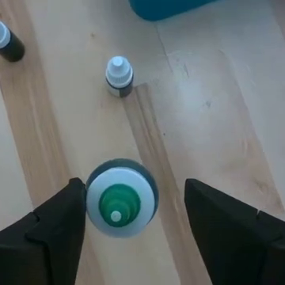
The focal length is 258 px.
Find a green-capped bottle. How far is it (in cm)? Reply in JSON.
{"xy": [120, 199], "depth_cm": 9.7}
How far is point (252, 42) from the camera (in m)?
0.20
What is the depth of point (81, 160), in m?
0.20
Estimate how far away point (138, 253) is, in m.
0.19
